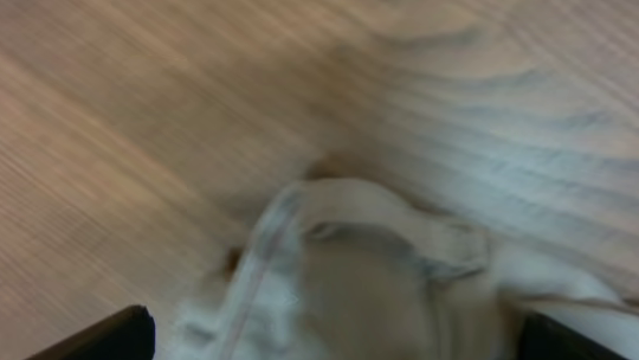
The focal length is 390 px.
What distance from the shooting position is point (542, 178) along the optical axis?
0.500 feet

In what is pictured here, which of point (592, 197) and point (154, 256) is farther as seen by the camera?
point (154, 256)

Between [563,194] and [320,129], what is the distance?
0.342 ft

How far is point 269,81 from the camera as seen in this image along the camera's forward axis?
0.547 feet

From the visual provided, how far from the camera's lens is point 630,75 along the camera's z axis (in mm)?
147

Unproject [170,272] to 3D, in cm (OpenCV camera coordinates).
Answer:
(-6.7, 4.2, 17.6)

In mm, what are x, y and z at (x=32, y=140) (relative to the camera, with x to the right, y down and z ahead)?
(-132, -18, 183)

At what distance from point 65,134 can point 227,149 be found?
0.077 m

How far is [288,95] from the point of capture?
0.166 m

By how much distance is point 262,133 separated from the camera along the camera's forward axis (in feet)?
0.551

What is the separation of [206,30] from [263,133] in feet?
0.167

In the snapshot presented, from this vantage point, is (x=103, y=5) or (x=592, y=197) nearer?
(x=592, y=197)

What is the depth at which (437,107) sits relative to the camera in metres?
0.157

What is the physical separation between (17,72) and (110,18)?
0.051m

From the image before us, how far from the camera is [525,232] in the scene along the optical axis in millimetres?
154

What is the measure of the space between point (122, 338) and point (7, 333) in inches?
6.06

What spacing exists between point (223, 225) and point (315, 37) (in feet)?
0.296

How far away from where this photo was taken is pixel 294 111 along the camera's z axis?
16.6 cm

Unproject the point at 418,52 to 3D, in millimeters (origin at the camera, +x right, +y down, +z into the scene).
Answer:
(41, -52, 158)

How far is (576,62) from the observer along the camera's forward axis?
5.88 inches
